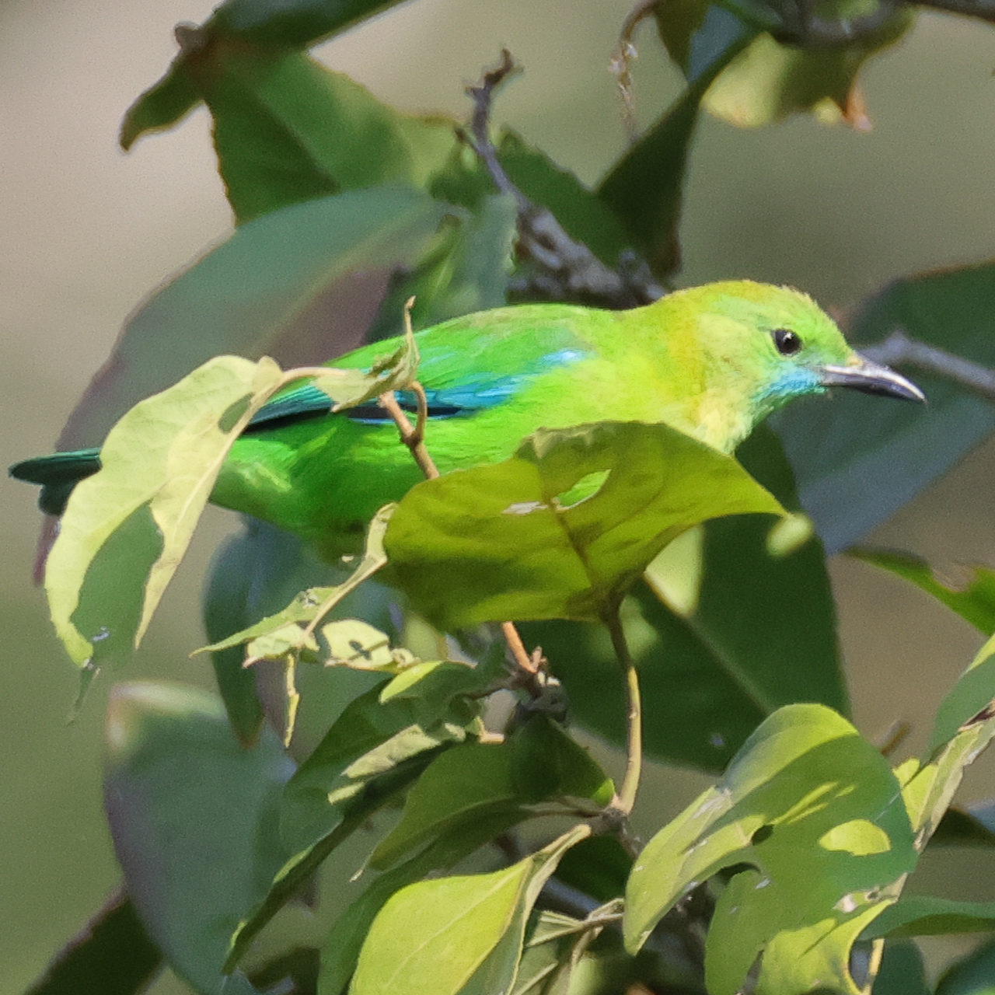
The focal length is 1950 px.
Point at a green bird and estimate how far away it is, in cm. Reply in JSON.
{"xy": [525, 392], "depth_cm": 41.5}
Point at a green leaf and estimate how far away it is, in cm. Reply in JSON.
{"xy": [265, 298], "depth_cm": 38.1}
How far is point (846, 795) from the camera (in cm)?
28.5
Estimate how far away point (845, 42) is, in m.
0.43
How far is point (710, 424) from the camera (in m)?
0.45
